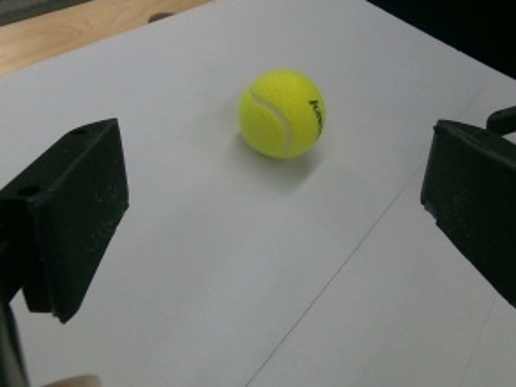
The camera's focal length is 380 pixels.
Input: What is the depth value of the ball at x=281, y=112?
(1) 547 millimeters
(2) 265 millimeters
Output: 2
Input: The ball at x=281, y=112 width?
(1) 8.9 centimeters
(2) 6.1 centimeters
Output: 2
